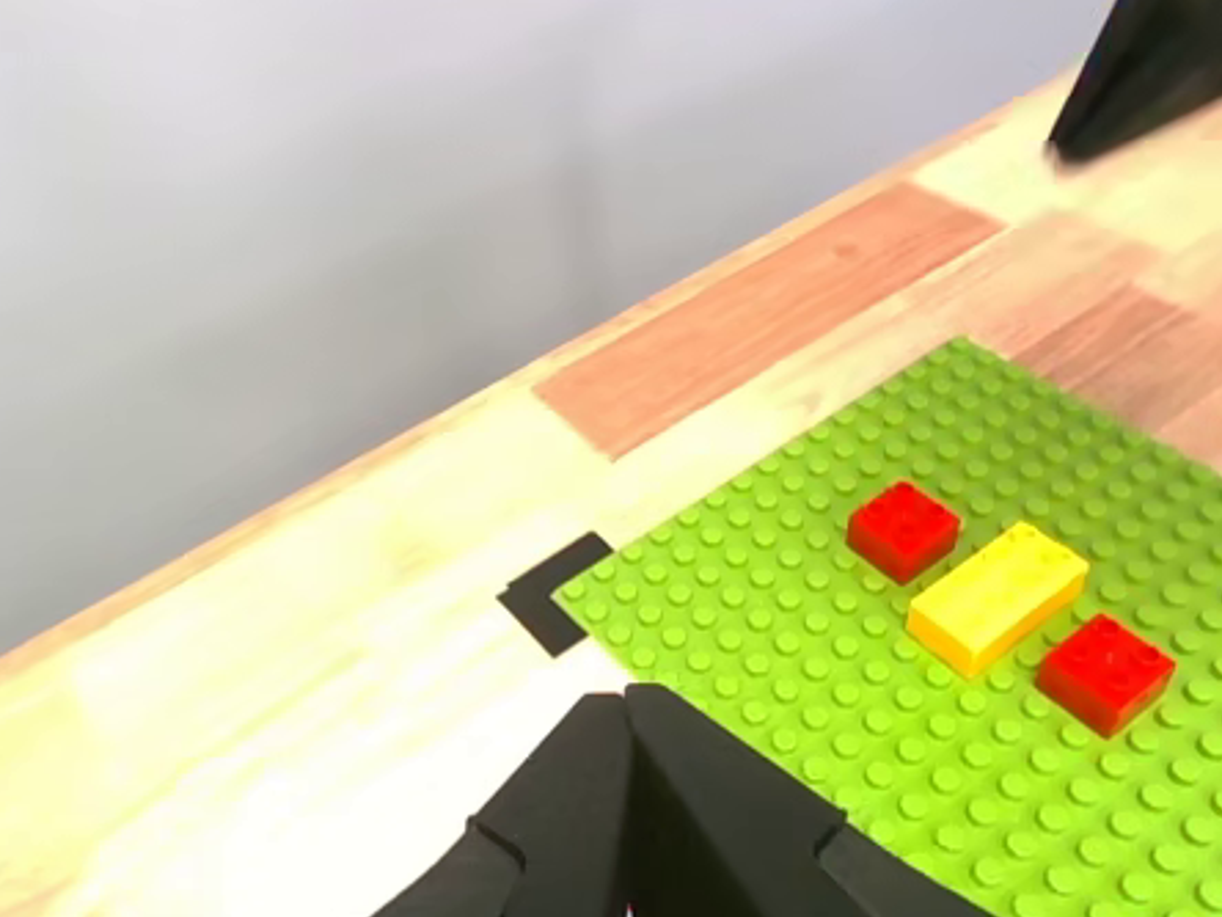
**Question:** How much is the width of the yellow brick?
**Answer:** Just about 1.4 inches.

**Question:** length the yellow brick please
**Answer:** It's about 2.8 inches long.

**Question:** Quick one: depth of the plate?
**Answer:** It's roughly 14.7 inches from the lens.

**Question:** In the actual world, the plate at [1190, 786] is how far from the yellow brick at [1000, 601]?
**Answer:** ~3.5 inches

